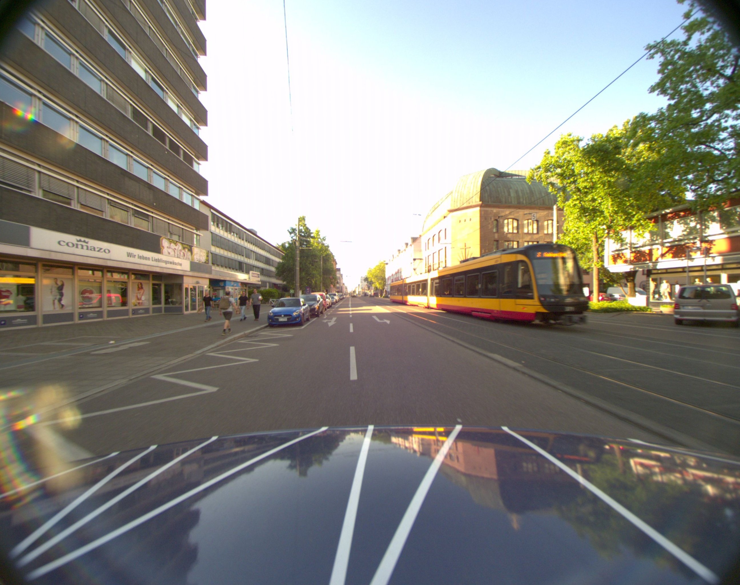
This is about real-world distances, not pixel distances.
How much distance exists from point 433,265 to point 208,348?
2062 inches

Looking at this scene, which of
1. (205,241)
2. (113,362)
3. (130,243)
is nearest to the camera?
(113,362)

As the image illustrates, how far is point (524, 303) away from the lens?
10.0 m

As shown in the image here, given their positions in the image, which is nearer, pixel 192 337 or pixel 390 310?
pixel 192 337

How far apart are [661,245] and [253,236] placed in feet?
209

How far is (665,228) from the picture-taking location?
21121mm

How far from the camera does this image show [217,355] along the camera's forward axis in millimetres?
7757

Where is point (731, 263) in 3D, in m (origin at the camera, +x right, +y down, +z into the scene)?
(24.42, -2.18, 17.61)

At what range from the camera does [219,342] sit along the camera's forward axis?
909cm

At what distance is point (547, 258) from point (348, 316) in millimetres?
12556

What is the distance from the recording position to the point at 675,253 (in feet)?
66.8

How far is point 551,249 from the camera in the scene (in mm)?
9098

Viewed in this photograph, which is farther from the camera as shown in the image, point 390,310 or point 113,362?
point 390,310

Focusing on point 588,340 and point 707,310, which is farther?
point 707,310

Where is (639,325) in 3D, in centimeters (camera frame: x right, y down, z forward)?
(1371, 156, 1330)

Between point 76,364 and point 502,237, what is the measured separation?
158ft

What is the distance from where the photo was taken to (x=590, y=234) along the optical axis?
69.5 ft

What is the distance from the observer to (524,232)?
143ft

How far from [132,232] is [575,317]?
844 inches

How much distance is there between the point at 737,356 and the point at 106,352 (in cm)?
1662

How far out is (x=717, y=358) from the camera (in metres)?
6.07

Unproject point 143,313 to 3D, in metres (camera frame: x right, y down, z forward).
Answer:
(-14.35, 1.12, 16.33)

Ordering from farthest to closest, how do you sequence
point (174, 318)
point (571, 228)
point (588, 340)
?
point (571, 228), point (174, 318), point (588, 340)
